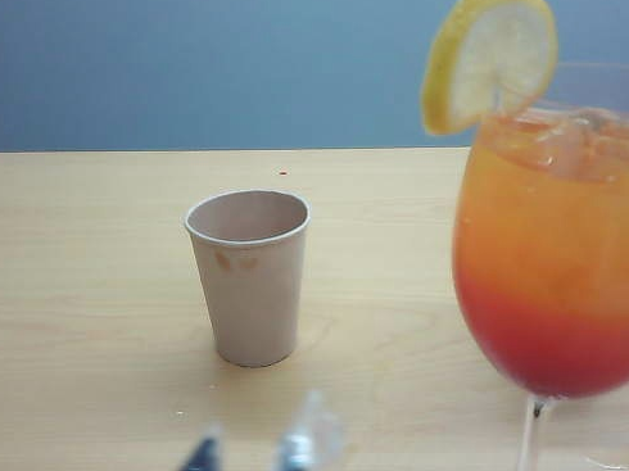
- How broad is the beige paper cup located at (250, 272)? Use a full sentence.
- The real-world width of the beige paper cup located at (250, 272) is close to 6.1 centimeters.
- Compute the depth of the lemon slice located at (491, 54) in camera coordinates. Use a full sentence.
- The z-distance from the camera to the lemon slice located at (491, 54) is 16.9 centimeters.
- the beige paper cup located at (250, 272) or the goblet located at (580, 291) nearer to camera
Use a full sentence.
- Of the beige paper cup located at (250, 272) and the goblet located at (580, 291), the shallower in depth is the goblet.
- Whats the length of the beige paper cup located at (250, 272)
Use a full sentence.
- The longest visible dimension of the beige paper cup located at (250, 272) is 11.0 centimeters.
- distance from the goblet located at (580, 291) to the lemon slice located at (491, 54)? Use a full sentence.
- The actual distance between the goblet located at (580, 291) and the lemon slice located at (491, 54) is close to 7.1 centimeters.
